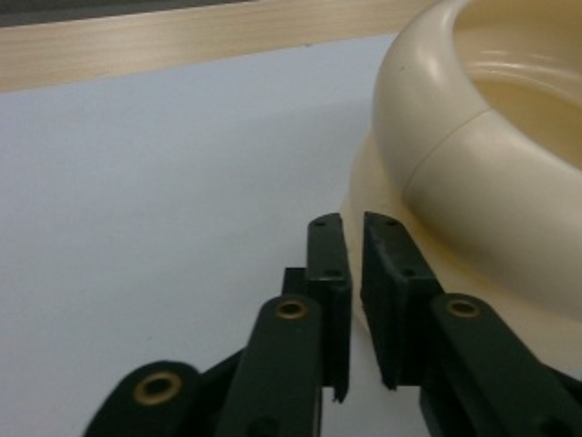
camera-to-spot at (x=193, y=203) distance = 18.0 centimetres
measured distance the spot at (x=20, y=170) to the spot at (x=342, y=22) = 24.8 centimetres
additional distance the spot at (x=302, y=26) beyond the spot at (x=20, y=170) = 12.1 centimetres
